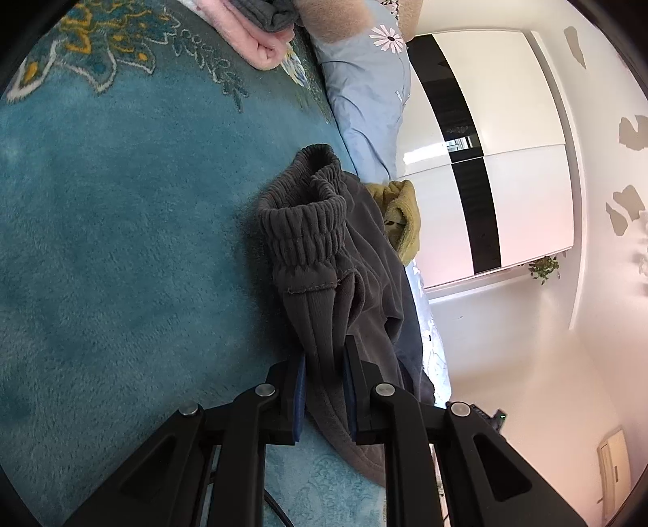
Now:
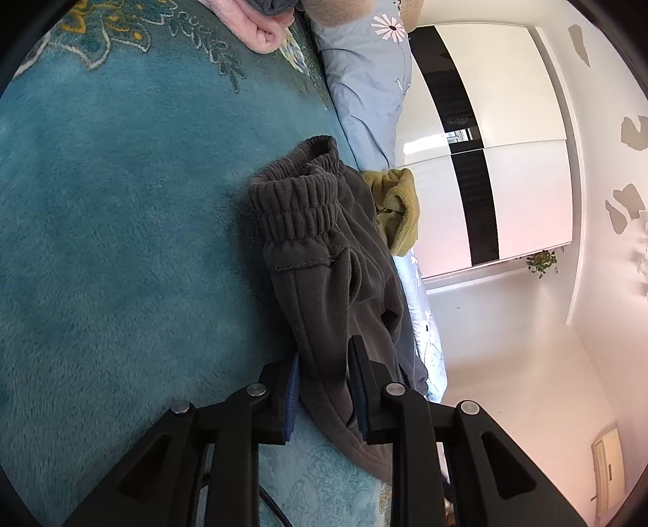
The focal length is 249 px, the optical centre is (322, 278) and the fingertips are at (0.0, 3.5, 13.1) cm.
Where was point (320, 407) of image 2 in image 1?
[325, 418]
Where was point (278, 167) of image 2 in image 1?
[280, 185]
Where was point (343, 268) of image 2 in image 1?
[346, 292]
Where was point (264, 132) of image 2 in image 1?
[268, 151]
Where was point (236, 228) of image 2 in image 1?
[242, 248]
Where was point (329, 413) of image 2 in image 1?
[333, 424]
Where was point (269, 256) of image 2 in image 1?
[281, 279]
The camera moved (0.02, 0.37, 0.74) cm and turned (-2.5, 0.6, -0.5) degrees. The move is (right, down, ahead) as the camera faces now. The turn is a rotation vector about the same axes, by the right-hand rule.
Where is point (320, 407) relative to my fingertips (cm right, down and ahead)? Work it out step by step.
Same point in image 1: (325, 418)
Lens distortion: too large to triangulate
Depth by eye ≈ 13.8 cm
Right of the camera ≈ -0.1 cm
Down from the camera ≈ 7.9 cm
Offset = (right, down, depth) - fingertips = (-0.1, 7.9, 13.8) - (0.0, 3.5, 13.1) = (-0.1, 4.4, 0.7) cm
Between the fingers? no
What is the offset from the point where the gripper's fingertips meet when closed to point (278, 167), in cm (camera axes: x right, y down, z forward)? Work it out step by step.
Same point in image 1: (280, 185)
Lens distortion: small
With the camera's turn undone = (280, 185) rotated by (2.5, -0.6, 0.5) degrees = (277, 172)
Shift in y = 172 - 167 = 5 px, too small to triangulate
Depth by eye ≈ 16.8 cm
Right of the camera ≈ -3.2 cm
Down from the camera ≈ -8.1 cm
Offset = (right, down, depth) - fingertips = (-3.2, -8.1, 16.8) - (0.0, 3.5, 13.1) = (-3.2, -11.6, 3.7) cm
Between the fingers? no
